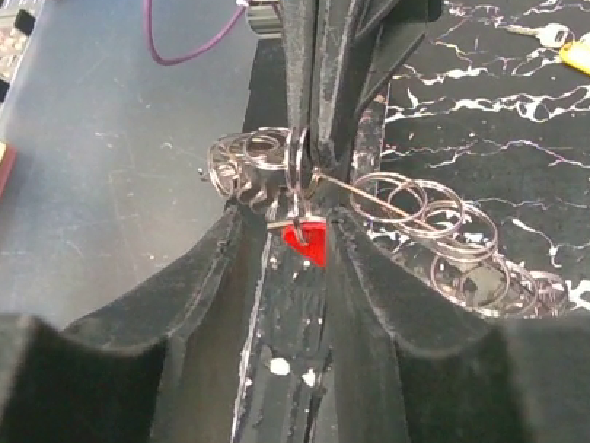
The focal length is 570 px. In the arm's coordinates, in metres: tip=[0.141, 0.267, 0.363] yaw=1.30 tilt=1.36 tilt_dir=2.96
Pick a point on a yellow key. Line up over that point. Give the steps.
Yellow key: at (577, 54)
Going straight down, the gripper lands at: (449, 367)
Gap right in the picture ~ 0.141 m
Gap up in the picture ~ 0.251 m
Picture right, in the arm's axes = (cos(yaw), sin(yaw)) = (cos(1.30), sin(1.30)) = (0.267, 0.964)
Picture up, in the arm's axes = (-sin(yaw), cos(yaw)) = (-0.964, 0.267)
Move = gap right * picture right + gap up * picture up = 0.141 * (0.267, 0.964) + 0.251 * (-0.964, 0.267) = (-0.204, 0.203) m
Target = tip + move = (0.141, 0.267) + (-0.204, 0.203) = (-0.063, 0.470) m
Distance to move = sqrt((-0.204)**2 + 0.203**2) = 0.288 m
Lined up already (within 0.02 m)? 0.288 >= 0.02, so no
